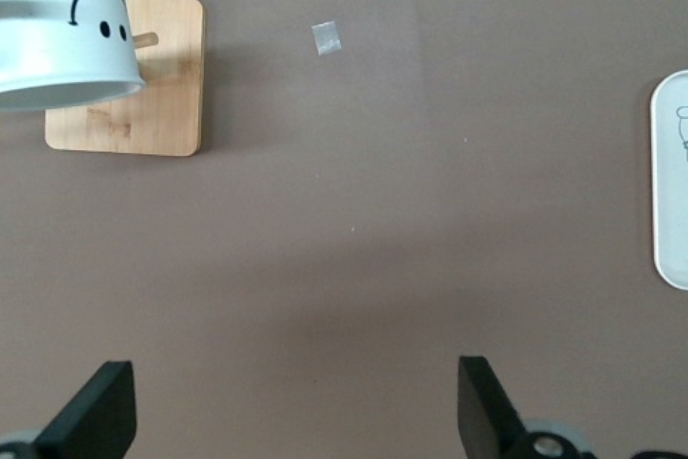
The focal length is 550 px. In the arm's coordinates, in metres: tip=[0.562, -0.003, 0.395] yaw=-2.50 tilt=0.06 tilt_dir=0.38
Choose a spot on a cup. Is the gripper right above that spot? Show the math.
Cup: at (44, 16)
Going straight down, the gripper lands at: (347, 195)
Error right in the picture: about -0.144 m
Error up in the picture: about 0.133 m
Picture right, in the arm's axes = (cos(yaw), sin(yaw)) = (cos(-2.50), sin(-2.50)) = (-0.801, -0.598)
Picture up, in the arm's axes = (-sin(yaw), cos(yaw)) = (0.598, -0.801)
Move = error right * picture right + error up * picture up = -0.144 * (-0.801, -0.598) + 0.133 * (0.598, -0.801) = (0.195, -0.020) m
Target = tip + move = (0.562, -0.003) + (0.195, -0.020) = (0.757, -0.023) m
Length of the move = sqrt(0.195^2 + (-0.020)^2) = 0.196 m
Lined up (within 0.02 m)? 0.196 >= 0.02, so no
